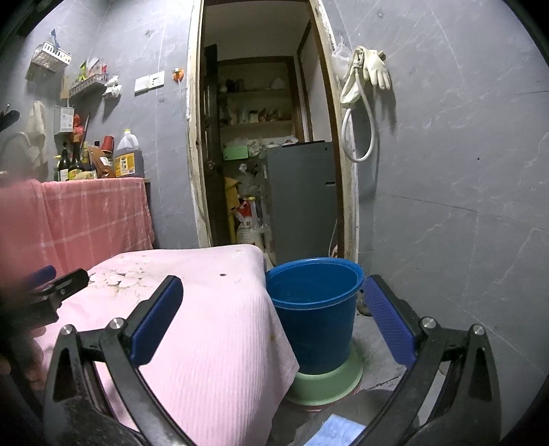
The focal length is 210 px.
Q: Which is further into the scene, the blue bucket seen at (314, 308) or the open doorway seen at (267, 165)?
A: The open doorway
Q: Say the depth of the spot at (330, 203).
A: 135.4 centimetres
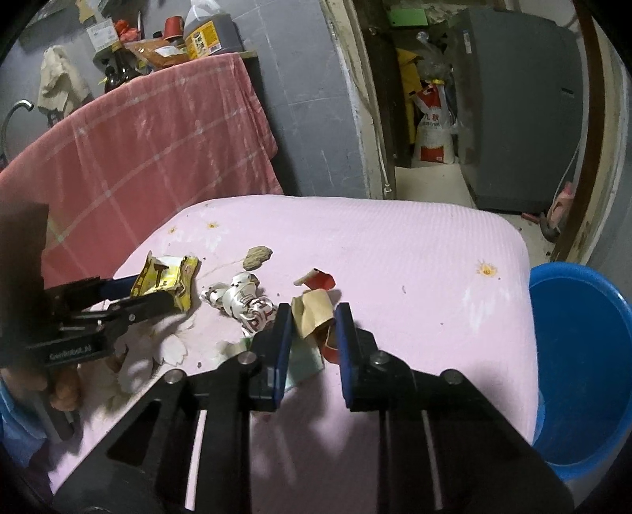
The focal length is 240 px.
Q: Which is further into the scene, the spot at (195, 169) or the spot at (296, 216)?
A: The spot at (195, 169)
Q: Say the depth of the spot at (335, 369).
A: 11.8 centimetres
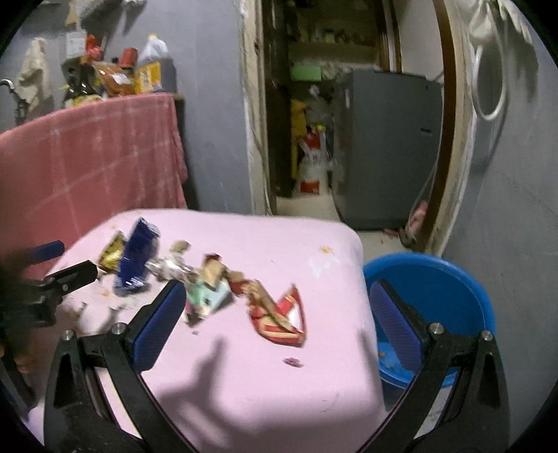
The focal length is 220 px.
Q: Which is further into the scene, the pale green wrapper seen at (206, 300) or the spot at (335, 378)?
A: The pale green wrapper seen at (206, 300)
Q: Say the depth of the blue basin seen at (436, 296).
A: 32.1 centimetres
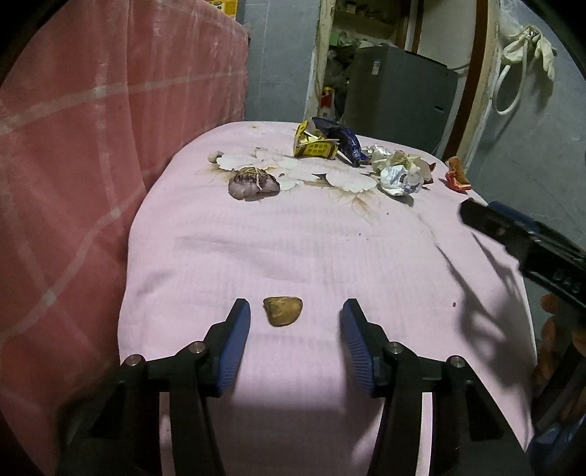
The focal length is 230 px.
Q: Which is further into the scene, the small brown scrap seen at (282, 311) or the spot at (304, 63)?
A: The spot at (304, 63)
Q: Say the depth of the pink-covered desk seen at (329, 249).
A: 14.8 centimetres
